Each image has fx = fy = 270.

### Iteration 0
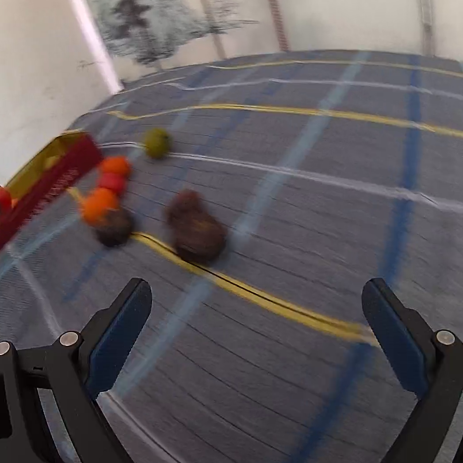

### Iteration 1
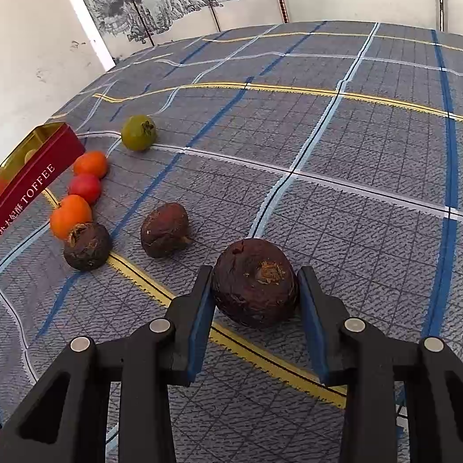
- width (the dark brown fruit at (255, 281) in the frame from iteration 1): 0.03m
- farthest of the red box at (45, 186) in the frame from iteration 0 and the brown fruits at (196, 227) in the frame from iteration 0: The red box
